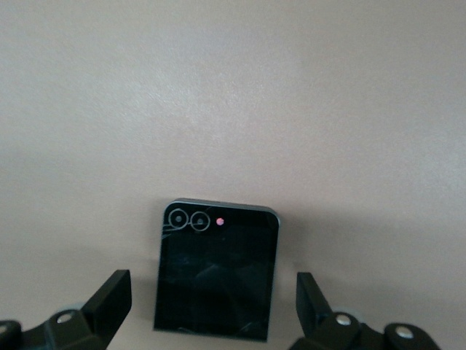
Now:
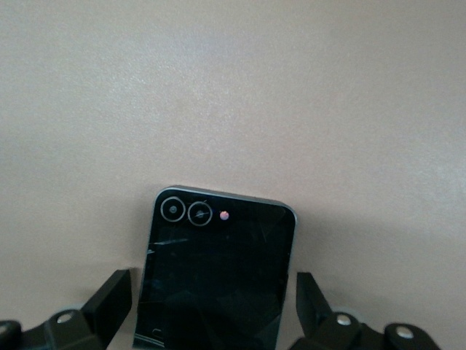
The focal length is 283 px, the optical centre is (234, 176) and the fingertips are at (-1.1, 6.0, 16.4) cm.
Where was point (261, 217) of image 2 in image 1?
[250, 221]
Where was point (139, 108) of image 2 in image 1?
[147, 136]
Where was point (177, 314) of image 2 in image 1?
[188, 302]
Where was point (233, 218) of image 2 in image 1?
[227, 223]
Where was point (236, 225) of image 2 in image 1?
[230, 229]
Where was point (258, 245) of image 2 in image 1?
[249, 245]
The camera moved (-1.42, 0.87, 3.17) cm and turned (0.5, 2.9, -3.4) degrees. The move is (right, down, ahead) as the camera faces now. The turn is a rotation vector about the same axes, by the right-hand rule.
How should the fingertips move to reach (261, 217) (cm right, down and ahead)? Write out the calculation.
In image 1: (250, 221)
Lens distortion: small
Without the rotation = (250, 221) rotated by (-0.5, -2.9, 3.4) degrees = (233, 224)
Disparity in x = 233 - 261 = -28 px
Pixels from centre = 233 - 234 = -1 px
Depth = (focal length * move right - pixels from centre * move ahead) / disparity = (283 * (-1.42) - (-1) * 3.17) / (-28) = (-401.86 - (-3.17)) / (-28) = -398.69 / (-28) = 14.2 cm
Right of the camera = (x - centre x) * depth / focal length = (261 - 234) * 14.2 / 283 = 1.4 cm
Down from the camera = (y - centre y) * depth / focal length = (217 - 176) * 14.2 / 283 = 2.1 cm
Offset = (right, down, depth) - fingertips = (1.4, 2.1, 14.2) - (-1.1, 6.0, 16.4) = (2.5, -3.9, -2.2) cm
If I closed now, would that point be between the fingertips? no
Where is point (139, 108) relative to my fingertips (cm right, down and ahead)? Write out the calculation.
In image 1: (147, 136)
Lens distortion: small
Without the rotation = (147, 136) rotated by (-0.5, -2.9, 3.4) degrees = (134, 132)
Disparity in y = 132 - 108 = 24 px
Pixels from centre = 132 - 176 = -44 px
Depth = (focal length * move down - pixels from centre * move ahead) / disparity = (283 * 0.87 - (-44) * 3.17) / 24 = (246.21 - (-139.48)) / 24 = 385.69 / 24 = 16.1 cm
Right of the camera = (x - centre x) * depth / focal length = (139 - 234) * 16.1 / 283 = -5.4 cm
Down from the camera = (y - centre y) * depth / focal length = (108 - 176) * 16.1 / 283 = -3.9 cm
Offset = (right, down, depth) - fingertips = (-5.4, -3.9, 16.1) - (-1.1, 6.0, 16.4) = (-4.3, -9.9, -0.3) cm
If I closed now, would that point be between the fingertips? no
